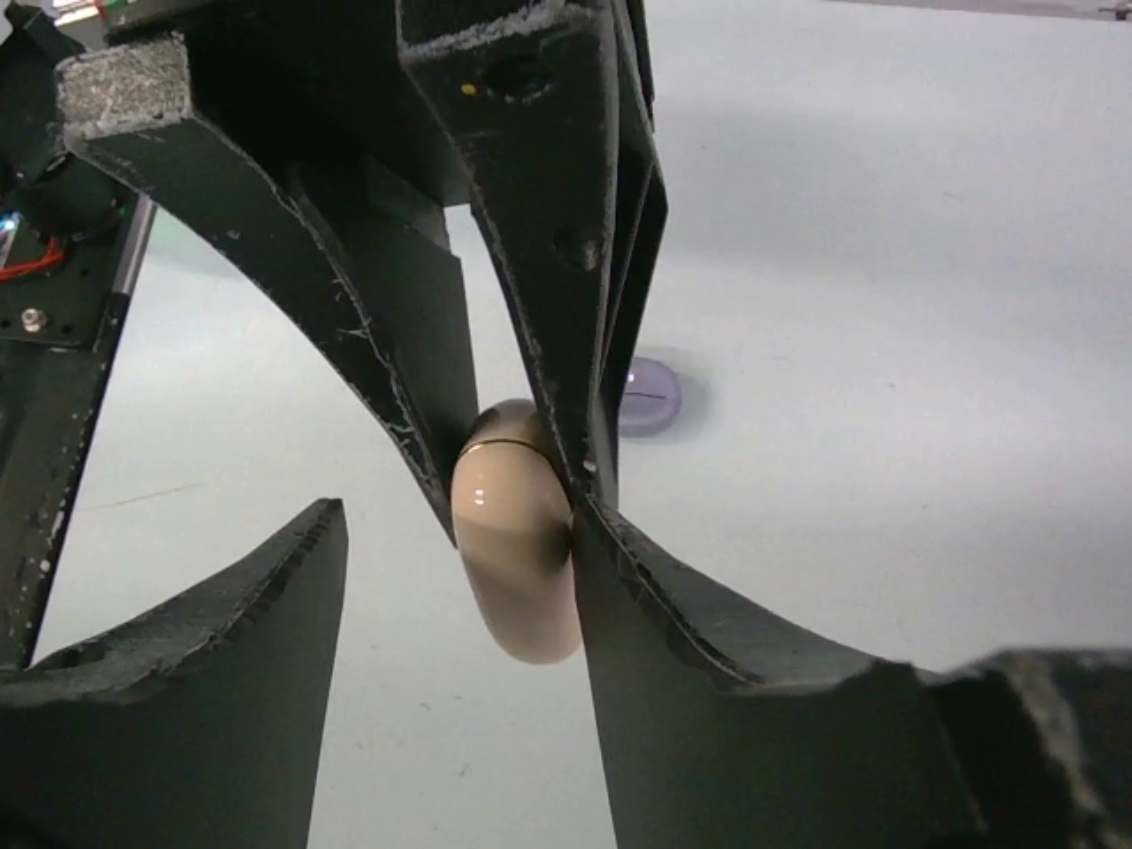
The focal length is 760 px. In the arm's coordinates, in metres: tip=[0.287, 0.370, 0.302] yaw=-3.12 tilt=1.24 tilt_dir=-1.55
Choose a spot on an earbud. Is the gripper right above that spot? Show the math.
Earbud: at (508, 499)
Where the gripper would land: (458, 515)
Offset right in the picture ≈ 0.009 m
Offset up in the picture ≈ 0.001 m
Picture right, in the arm's axes = (cos(yaw), sin(yaw)) = (cos(-3.12), sin(-3.12)) = (-1.000, -0.022)
Picture up, in the arm's axes = (-sin(yaw), cos(yaw)) = (0.022, -1.000)
Move = offset right × picture right + offset up × picture up = 0.009 × (-1.000, -0.022) + 0.001 × (0.022, -1.000) = (-0.009, -0.001) m
Target = tip + move = (0.287, 0.370) + (-0.009, -0.001) = (0.278, 0.369) m
Length of the move = √((-0.009)² + (-0.001)²) = 0.009 m
Lined up (within 0.02 m)? 0.009 < 0.02, so yes
